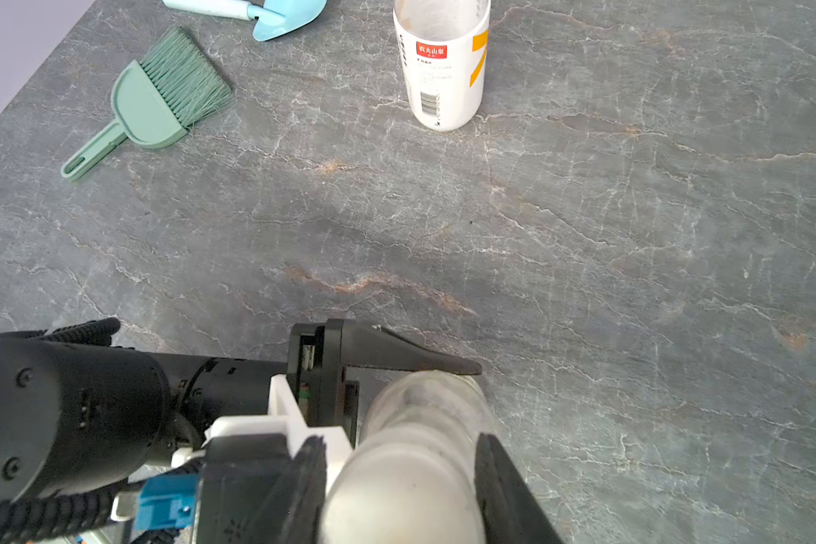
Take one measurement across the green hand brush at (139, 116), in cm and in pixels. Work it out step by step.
Actual span ≈ 19.0 cm
Edges: (68, 178), (208, 58)
Apparent span = √((208 - 68)² + (178 - 58)²) = 184 px
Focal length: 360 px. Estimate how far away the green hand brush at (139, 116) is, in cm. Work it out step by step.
Distance = focal length · actual span / apparent span = 360 · 19.0 / 184 = 37.2 cm
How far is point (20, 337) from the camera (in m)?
0.137
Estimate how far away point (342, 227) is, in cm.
32.9
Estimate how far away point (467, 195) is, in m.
0.320
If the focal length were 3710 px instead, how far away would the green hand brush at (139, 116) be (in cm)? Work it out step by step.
Distance = focal length · actual span / apparent span = 3710 · 19.0 / 184 = 383.1 cm
